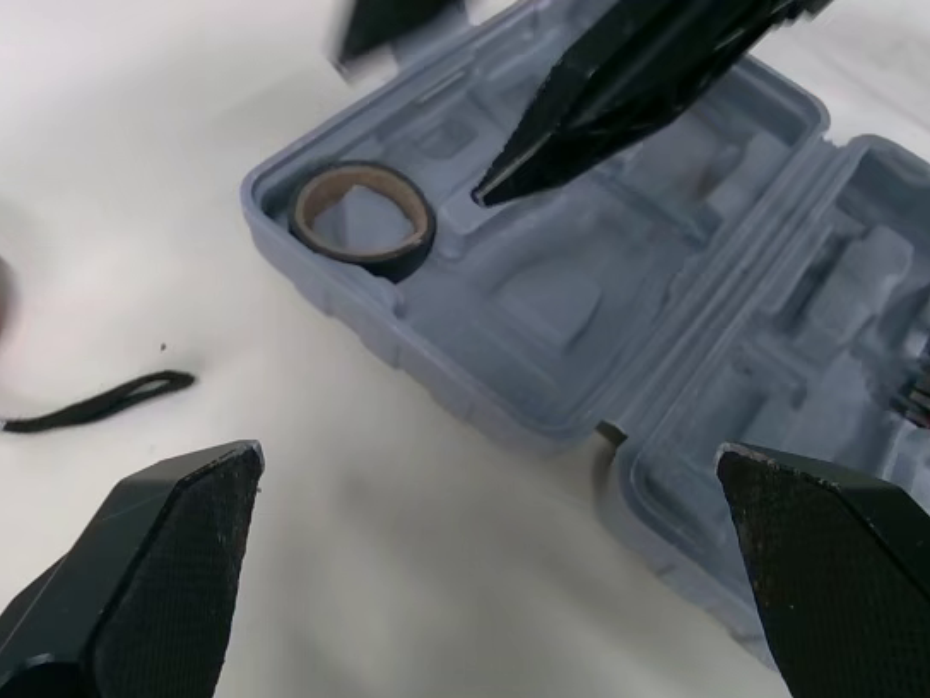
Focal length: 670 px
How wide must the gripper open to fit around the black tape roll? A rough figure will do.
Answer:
4 centimetres
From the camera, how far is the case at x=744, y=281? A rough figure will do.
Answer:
21 centimetres
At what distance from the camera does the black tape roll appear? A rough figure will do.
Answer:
19 centimetres
